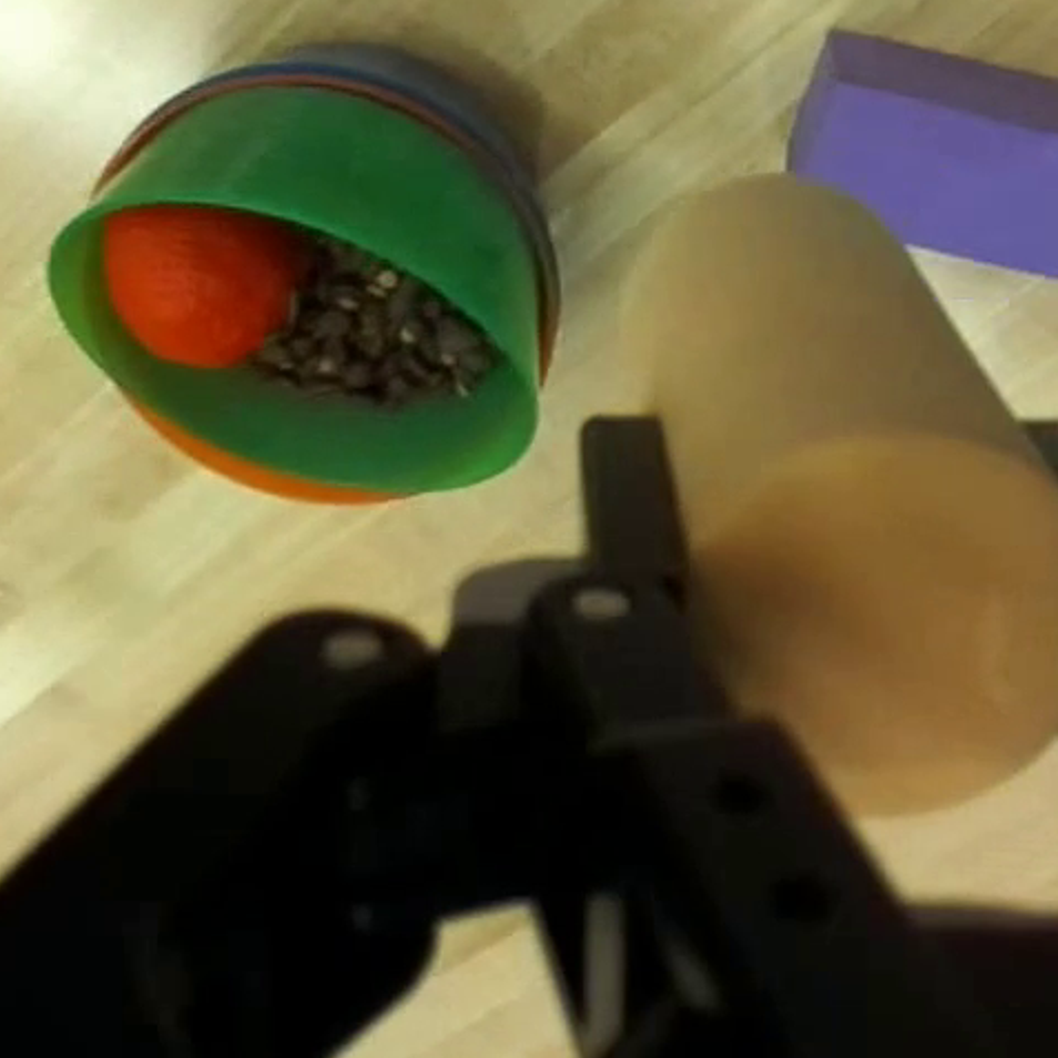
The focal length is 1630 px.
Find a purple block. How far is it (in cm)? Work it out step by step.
Location: (972, 165)
Edges: (945, 256), (990, 64)
Size in the image = √((990 − 945)² + (256 − 64)²) = 197 px
Actual size ≈ 4.8 cm
Distance from the camera = focal length × actual size / size in the image = 1630 × 4.8 / 197 = 39.7 cm
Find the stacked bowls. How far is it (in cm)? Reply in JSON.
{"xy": [327, 149], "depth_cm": 34.4}
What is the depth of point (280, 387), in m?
0.437
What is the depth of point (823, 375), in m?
0.151
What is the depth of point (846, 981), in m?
0.079
